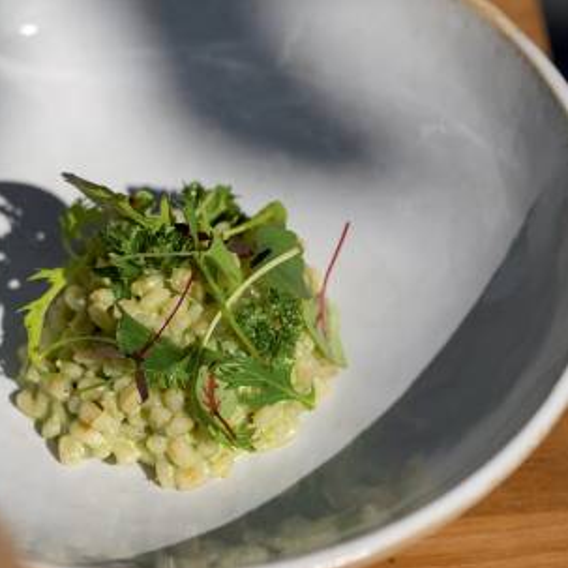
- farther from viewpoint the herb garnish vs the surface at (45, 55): surface at (45, 55)
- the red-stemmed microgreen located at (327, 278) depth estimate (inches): 29
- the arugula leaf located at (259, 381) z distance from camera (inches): 26
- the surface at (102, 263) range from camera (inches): 27
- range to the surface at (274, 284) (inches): 27
